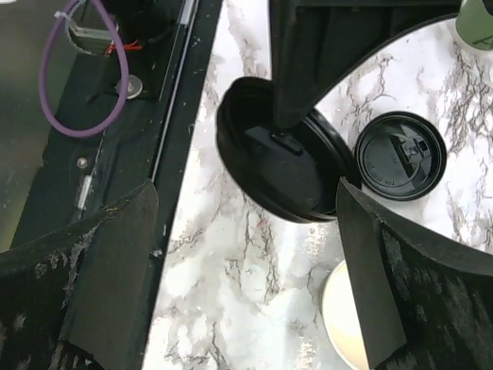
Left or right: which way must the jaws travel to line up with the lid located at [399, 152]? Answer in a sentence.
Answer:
To center on the lid located at [399, 152], the arm must translate right.
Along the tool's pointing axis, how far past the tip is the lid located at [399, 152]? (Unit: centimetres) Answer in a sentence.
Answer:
Moving straight along its axis, the tool tip reaches the level of the lid located at [399, 152] after 16.6 cm.
